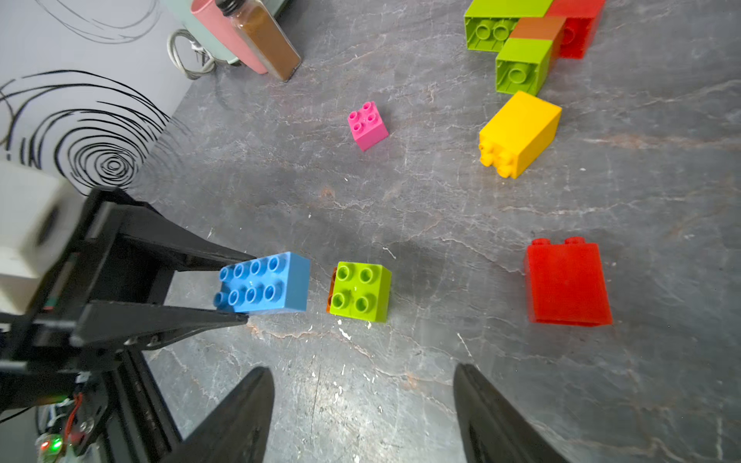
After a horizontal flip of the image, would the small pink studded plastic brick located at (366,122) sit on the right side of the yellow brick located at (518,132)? Yes
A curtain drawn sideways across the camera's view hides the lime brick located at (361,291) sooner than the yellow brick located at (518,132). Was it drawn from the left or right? Left
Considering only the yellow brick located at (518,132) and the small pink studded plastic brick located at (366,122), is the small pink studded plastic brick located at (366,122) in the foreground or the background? The background
